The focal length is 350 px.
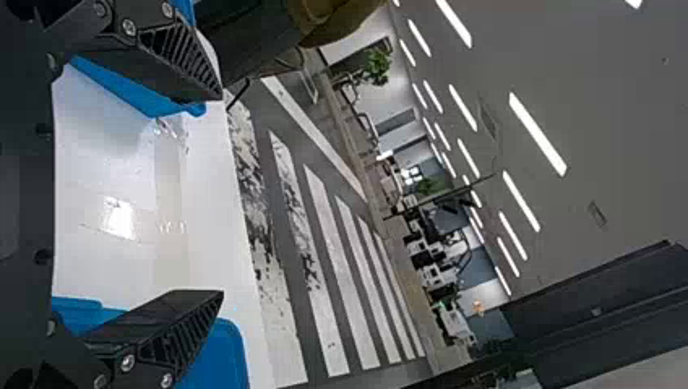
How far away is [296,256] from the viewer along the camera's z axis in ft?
9.011

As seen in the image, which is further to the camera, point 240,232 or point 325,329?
point 325,329

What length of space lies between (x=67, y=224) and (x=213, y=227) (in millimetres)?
227

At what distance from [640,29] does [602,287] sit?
1.916 metres

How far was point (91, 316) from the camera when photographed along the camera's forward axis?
0.249 metres

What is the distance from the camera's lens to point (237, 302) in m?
0.527

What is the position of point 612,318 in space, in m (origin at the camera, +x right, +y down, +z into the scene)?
(0.937, 0.449, 1.245)

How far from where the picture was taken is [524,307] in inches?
56.81

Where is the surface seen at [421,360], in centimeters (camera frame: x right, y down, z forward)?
(111.2, 261.5, 545.7)

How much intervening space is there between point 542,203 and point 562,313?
452.9 cm

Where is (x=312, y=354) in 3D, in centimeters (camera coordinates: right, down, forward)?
(-24.5, 106.4, 231.1)

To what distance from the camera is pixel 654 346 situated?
1273mm

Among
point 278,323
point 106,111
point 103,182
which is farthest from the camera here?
point 278,323

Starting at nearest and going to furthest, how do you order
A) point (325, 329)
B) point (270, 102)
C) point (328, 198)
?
point (325, 329)
point (270, 102)
point (328, 198)

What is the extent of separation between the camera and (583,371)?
131.6 centimetres

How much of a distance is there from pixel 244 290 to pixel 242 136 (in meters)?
2.397

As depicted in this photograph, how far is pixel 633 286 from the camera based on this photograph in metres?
1.307

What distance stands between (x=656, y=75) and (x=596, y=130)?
0.959 meters

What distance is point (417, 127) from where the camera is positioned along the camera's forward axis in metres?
7.101

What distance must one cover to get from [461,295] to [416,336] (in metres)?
3.652

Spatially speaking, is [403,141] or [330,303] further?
[403,141]

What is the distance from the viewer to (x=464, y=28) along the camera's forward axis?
5182mm

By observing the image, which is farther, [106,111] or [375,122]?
[375,122]
